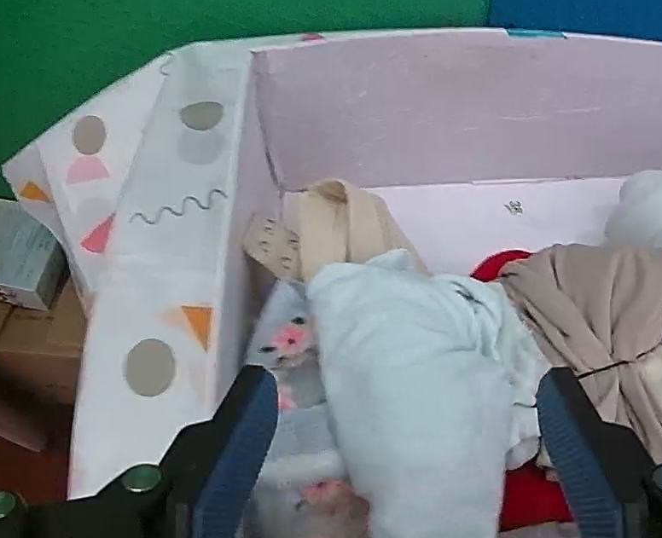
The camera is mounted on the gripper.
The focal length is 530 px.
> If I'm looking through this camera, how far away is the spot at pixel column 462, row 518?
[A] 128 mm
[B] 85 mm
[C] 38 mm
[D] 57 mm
[A] 128 mm
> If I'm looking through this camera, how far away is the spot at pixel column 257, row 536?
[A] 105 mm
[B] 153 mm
[B] 153 mm
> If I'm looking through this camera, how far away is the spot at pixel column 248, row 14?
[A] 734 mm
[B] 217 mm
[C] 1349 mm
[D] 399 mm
[D] 399 mm
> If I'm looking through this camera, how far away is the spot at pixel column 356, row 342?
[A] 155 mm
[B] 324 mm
[A] 155 mm
